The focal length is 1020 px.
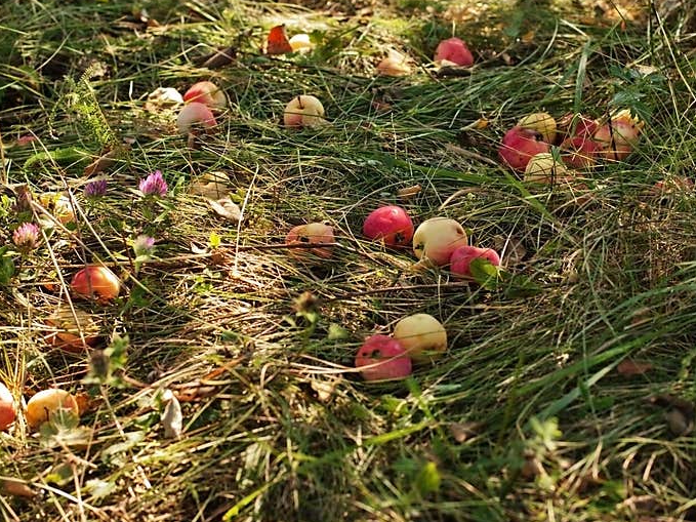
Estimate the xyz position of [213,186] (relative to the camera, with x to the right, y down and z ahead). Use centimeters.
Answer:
(-34, -19, 259)

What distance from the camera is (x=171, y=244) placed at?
94.0 inches

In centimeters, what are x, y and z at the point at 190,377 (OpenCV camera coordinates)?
(-31, 23, 202)

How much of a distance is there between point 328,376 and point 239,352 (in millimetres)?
192

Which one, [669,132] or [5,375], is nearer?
[5,375]

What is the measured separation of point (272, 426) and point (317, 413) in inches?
3.4

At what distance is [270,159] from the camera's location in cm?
269

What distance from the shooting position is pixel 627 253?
2.16 meters

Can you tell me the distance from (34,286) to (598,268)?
1239 millimetres

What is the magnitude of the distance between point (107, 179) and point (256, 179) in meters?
0.38

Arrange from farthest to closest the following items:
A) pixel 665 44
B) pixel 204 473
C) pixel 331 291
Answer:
pixel 665 44 → pixel 331 291 → pixel 204 473

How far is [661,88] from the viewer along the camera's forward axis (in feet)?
8.68

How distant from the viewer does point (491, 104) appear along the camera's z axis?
2879 millimetres

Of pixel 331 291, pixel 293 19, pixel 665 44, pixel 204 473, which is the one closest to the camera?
pixel 204 473

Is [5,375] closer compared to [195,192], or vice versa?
[5,375]

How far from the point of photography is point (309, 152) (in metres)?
2.73

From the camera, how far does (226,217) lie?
2.46 m

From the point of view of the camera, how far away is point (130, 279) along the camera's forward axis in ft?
7.52

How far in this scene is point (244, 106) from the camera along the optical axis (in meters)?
2.93

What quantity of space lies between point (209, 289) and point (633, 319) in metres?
0.90

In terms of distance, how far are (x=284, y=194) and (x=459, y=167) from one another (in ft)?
1.52

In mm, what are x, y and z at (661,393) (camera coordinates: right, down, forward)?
(568, 239, 1846)

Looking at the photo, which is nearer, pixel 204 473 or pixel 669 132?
pixel 204 473
